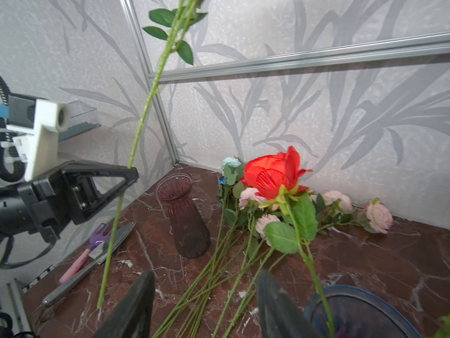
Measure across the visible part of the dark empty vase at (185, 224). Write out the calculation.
Real size ≈ 22.5 cm
Edge pixels: (169, 174), (196, 257)
Size in pixels = sqrt((196 - 169)^2 + (257 - 174)^2) = 87 px
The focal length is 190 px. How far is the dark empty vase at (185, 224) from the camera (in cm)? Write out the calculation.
Distance from the camera = focal length * real size / size in pixels = 190 * 22.5 / 87 = 49.1 cm
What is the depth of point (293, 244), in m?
0.235
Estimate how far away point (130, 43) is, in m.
0.768
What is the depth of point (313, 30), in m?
0.453
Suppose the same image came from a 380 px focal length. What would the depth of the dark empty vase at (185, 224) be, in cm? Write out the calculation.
Distance from the camera = focal length * real size / size in pixels = 380 * 22.5 / 87 = 98.3 cm
